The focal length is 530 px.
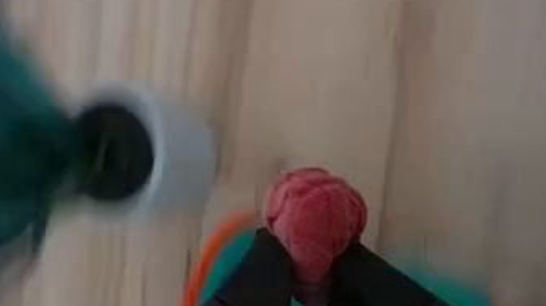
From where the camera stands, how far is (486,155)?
0.328 m

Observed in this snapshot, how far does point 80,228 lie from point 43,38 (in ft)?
0.577

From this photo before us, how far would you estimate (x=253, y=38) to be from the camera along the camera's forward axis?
39.2 centimetres

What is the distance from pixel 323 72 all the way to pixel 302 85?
0.018 m

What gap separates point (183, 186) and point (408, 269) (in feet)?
0.528

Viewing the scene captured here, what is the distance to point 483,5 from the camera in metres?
0.332

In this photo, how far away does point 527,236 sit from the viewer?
31.8cm

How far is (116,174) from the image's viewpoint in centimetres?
33.6

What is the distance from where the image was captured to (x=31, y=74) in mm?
248

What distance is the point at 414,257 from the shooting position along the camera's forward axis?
34.3 cm

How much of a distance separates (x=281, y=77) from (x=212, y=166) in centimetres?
8.3

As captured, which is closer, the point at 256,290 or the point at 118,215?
the point at 256,290

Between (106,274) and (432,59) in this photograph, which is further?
(106,274)

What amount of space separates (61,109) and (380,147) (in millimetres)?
200

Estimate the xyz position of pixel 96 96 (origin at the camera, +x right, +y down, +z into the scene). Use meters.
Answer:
(-0.120, -0.038, 0.357)

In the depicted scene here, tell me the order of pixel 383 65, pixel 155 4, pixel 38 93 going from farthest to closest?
pixel 155 4, pixel 383 65, pixel 38 93

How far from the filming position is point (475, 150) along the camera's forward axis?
0.331 meters

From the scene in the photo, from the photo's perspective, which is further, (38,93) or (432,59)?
(432,59)

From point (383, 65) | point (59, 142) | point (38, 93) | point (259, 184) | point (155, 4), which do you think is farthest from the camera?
point (155, 4)

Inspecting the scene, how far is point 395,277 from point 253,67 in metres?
0.321

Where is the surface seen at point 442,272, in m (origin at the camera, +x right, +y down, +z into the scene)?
(0.108, 0.076, 0.336)

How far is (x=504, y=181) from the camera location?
0.324 metres

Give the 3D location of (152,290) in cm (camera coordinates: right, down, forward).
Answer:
(-9.8, 11.2, 42.2)
